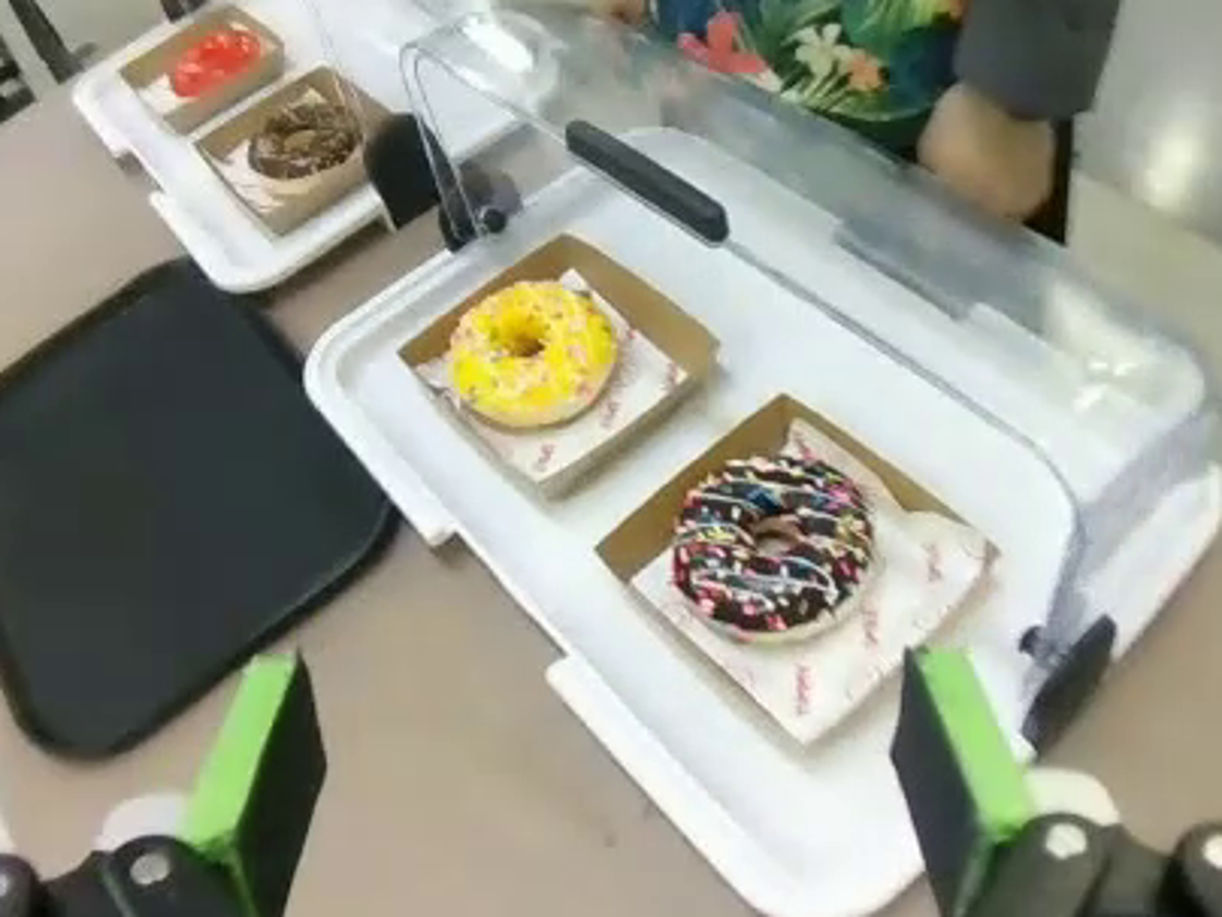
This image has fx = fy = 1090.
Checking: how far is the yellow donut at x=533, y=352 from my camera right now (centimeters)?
Roughly 61.7 centimeters.

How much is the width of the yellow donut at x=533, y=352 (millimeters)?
Roughly 92 millimeters.

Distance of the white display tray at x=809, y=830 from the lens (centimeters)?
Roughly 41.8 centimeters.

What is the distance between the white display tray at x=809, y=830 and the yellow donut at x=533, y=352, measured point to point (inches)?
Roughly 12.0 inches.

